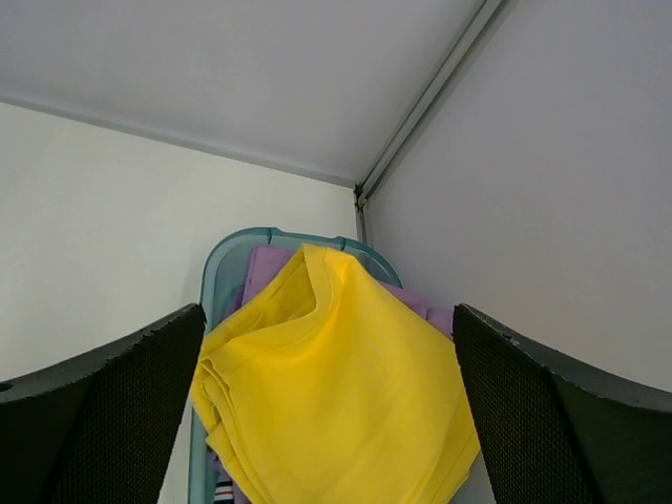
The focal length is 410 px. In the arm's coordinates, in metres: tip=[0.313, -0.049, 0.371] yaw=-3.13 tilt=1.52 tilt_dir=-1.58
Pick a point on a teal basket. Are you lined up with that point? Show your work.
Teal basket: pixel (225, 270)
Going straight down, the gripper lands at: (211, 454)
Error right in the picture ≈ -0.018 m, after correcting for the viewing angle (in raw pixels, the point is right of the landing spot)
Error up in the picture ≈ 0.193 m
Picture right, in the arm's axes = (cos(yaw), sin(yaw)) = (cos(-3.13), sin(-3.13)) = (-1.000, -0.012)
Picture up, in the arm's axes = (-sin(yaw), cos(yaw)) = (0.012, -1.000)
Move = error right × picture right + error up × picture up = -0.018 × (-1.000, -0.012) + 0.193 × (0.012, -1.000) = (0.020, -0.193) m
Target = tip + move = (0.313, -0.049) + (0.020, -0.193) = (0.333, -0.242) m
Distance to move = √(0.020² + (-0.193)²) = 0.194 m
Lined up (within 0.02 m)? 0.194 ≥ 0.02, so no
